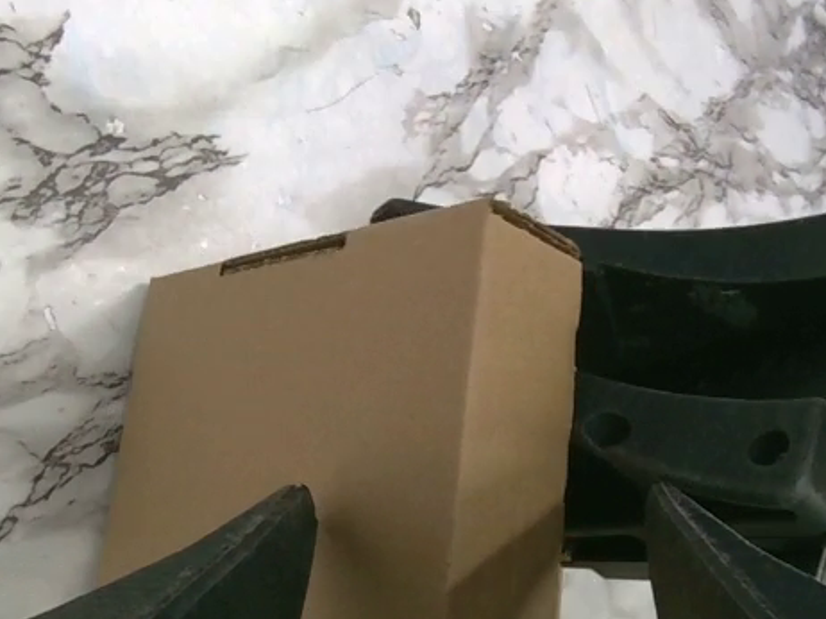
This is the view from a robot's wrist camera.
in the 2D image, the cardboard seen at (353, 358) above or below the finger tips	above
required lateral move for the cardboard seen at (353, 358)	left
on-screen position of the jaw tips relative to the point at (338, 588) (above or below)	above
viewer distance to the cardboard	0.16 m
